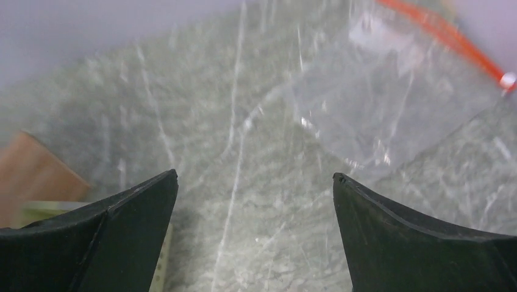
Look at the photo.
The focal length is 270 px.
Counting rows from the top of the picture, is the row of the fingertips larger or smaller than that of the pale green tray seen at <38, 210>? smaller
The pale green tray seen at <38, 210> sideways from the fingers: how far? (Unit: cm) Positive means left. 30.9
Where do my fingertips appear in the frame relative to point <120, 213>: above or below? above
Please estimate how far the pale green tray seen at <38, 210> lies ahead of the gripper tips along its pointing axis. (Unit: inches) 3.3
